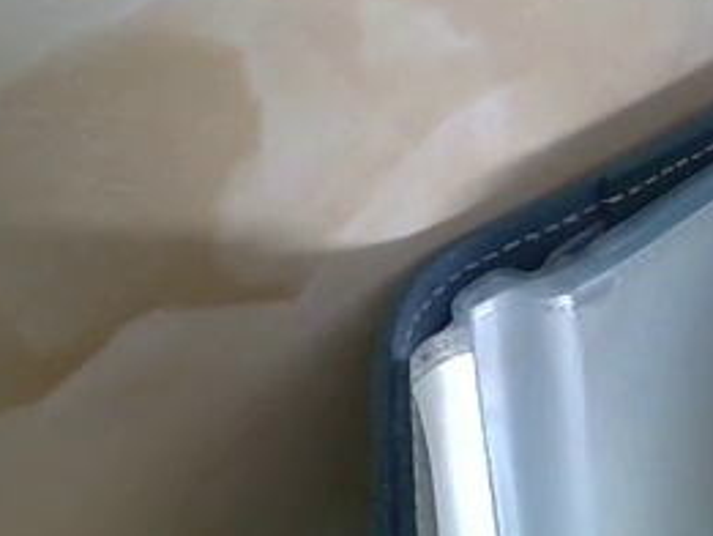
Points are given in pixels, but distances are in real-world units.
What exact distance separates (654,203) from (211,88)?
59mm

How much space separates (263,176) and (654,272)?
1.94 inches

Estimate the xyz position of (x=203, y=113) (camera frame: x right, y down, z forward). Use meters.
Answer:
(-0.013, -0.013, 0.091)

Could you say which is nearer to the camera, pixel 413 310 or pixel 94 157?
pixel 94 157

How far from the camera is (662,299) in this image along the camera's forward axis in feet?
0.40

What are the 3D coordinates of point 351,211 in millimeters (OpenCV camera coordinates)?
(0, -5, 104)

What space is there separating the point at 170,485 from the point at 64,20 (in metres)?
0.04

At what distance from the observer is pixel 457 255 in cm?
11.3

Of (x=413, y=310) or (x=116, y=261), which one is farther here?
(x=413, y=310)

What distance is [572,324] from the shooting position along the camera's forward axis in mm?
112

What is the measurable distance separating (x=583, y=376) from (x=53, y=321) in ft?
0.19

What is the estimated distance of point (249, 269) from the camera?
0.322ft

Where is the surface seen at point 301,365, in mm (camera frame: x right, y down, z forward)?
(-5, 10, 105)

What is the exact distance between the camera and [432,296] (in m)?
0.11

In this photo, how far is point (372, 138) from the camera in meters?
0.10

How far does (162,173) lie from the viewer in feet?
0.29

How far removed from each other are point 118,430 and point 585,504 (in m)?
0.06

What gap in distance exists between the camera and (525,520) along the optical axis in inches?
4.68

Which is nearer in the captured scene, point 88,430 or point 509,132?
point 88,430

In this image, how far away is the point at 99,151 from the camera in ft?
0.28
